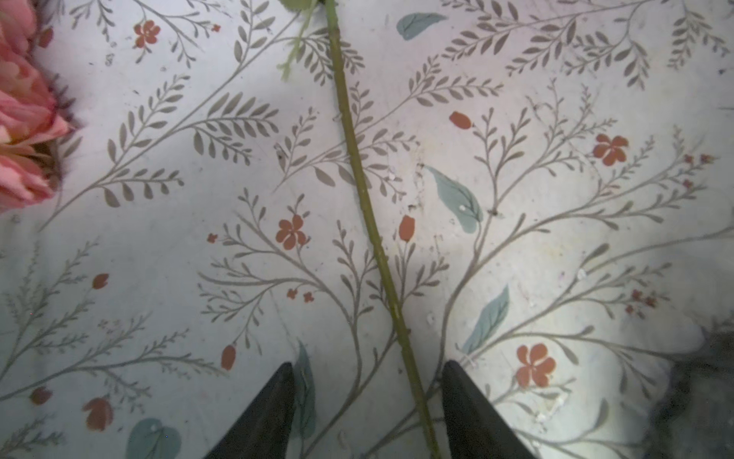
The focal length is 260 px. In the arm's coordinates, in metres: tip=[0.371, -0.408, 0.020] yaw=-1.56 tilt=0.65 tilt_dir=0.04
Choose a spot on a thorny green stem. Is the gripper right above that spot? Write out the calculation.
Thorny green stem: at (332, 21)
Spot straight below the gripper: (365, 374)
Offset right in the image: about -0.015 m
Offset up in the image: about 0.143 m
Image right, in the arm's axes = (cos(yaw), sin(yaw)) = (cos(-1.56), sin(-1.56)) = (0.011, -1.000)
Image up, in the arm's axes = (-sin(yaw), cos(yaw)) = (1.000, 0.011)
Move = offset right * image right + offset up * image up = -0.015 * (0.011, -1.000) + 0.143 * (1.000, 0.011) = (0.143, 0.017) m
Target = tip + move = (0.371, -0.408) + (0.143, 0.017) = (0.514, -0.391) m
Length of the move = sqrt(0.143^2 + 0.017^2) = 0.144 m
Lined up (within 0.02 m)? 0.144 >= 0.02, so no
